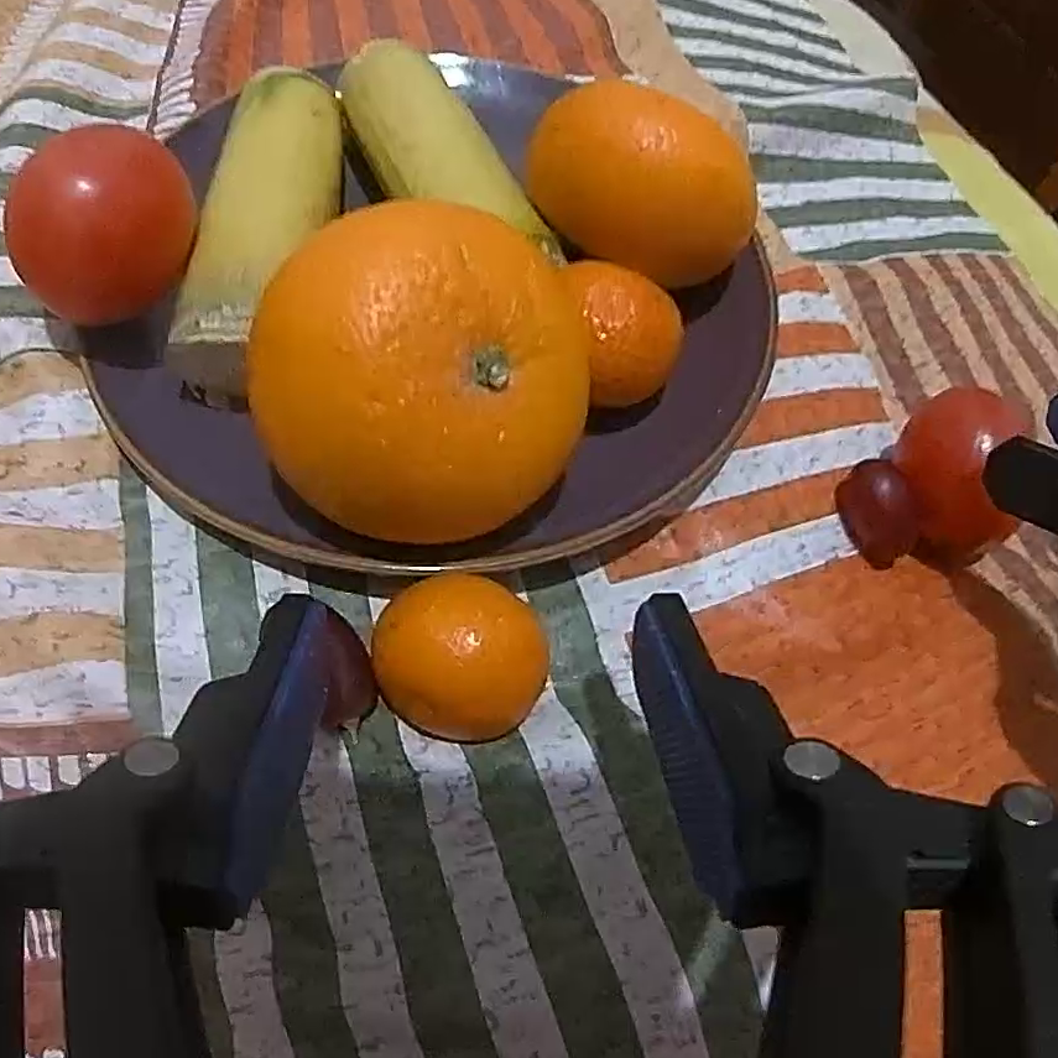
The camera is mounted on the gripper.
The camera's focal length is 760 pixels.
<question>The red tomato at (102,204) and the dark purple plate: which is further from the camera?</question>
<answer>dark purple plate</answer>
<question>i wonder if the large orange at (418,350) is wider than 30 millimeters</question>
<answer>Yep</answer>
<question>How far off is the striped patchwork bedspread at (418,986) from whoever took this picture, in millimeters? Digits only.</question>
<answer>109</answer>
